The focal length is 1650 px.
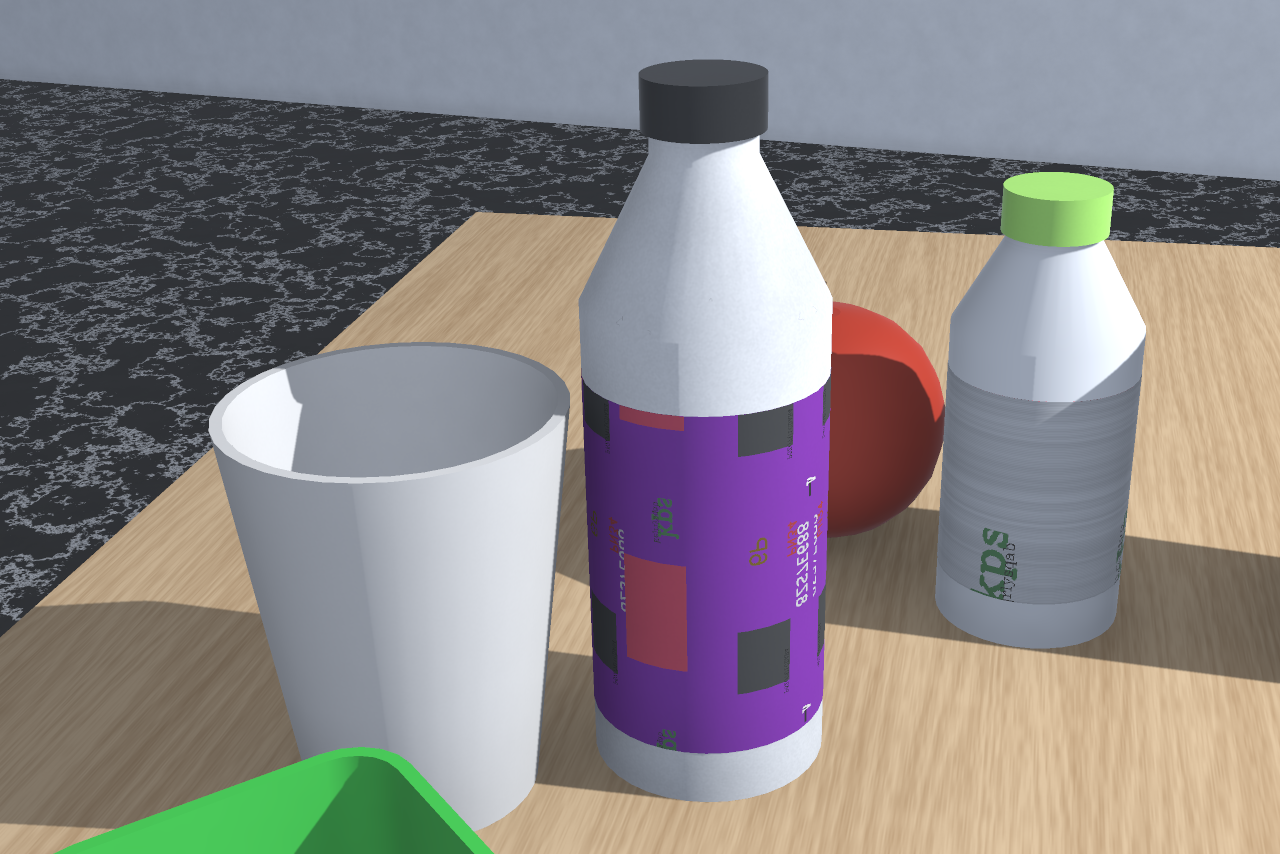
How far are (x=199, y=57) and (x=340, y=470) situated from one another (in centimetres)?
439.5

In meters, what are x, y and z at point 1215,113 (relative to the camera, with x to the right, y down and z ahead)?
(1.238, -0.674, 3.551)

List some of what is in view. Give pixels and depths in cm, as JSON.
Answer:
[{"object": "bottle", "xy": [1040, 424], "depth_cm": 46.1}]

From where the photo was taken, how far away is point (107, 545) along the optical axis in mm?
565

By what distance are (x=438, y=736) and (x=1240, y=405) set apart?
0.391 metres

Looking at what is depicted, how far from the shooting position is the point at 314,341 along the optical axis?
2.790 m

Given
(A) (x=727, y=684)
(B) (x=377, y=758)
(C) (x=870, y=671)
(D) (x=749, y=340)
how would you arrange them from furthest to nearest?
(C) (x=870, y=671) > (A) (x=727, y=684) > (D) (x=749, y=340) > (B) (x=377, y=758)

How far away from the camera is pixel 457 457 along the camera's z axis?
0.441 meters

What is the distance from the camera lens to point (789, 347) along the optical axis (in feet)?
1.252

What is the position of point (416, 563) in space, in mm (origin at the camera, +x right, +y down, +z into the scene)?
(-50, 31, 370)

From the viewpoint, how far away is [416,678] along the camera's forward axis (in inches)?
15.22

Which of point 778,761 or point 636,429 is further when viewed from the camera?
point 778,761

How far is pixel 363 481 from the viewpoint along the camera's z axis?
0.359m

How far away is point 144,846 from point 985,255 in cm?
60.8

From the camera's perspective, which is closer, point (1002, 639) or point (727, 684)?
point (727, 684)

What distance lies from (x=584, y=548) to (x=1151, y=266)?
1.280 feet

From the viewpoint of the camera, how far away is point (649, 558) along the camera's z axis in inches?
15.79

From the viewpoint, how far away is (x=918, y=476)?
1.745 feet
